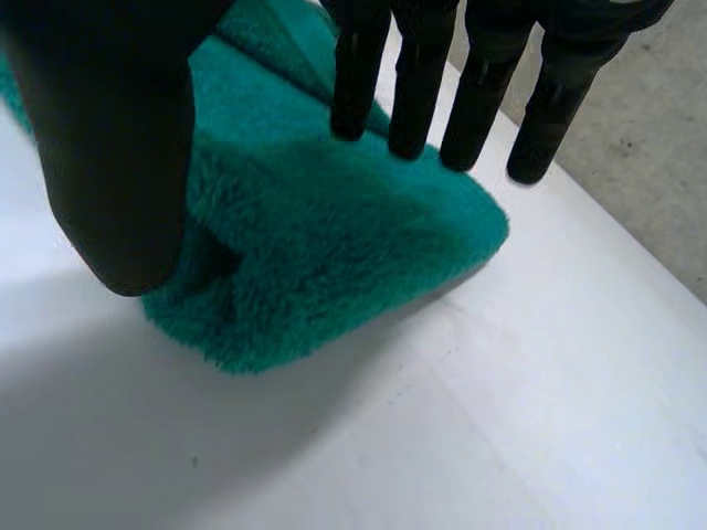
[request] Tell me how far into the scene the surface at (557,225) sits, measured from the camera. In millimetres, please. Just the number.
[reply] 404
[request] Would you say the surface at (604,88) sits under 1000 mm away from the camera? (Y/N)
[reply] Y.
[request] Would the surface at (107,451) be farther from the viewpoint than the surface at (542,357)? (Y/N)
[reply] N.
